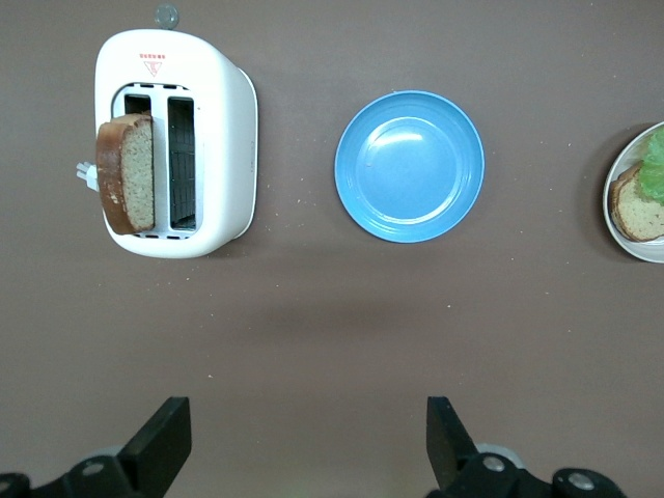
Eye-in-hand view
<question>How far is the toaster at pixel (228, 145) located from the blue plate at pixel (410, 166) (cm)?</question>
<answer>roughly 25.3 cm</answer>
<question>Determine whether the blue plate is narrower than 10 cm. True or false?</question>
<answer>false</answer>
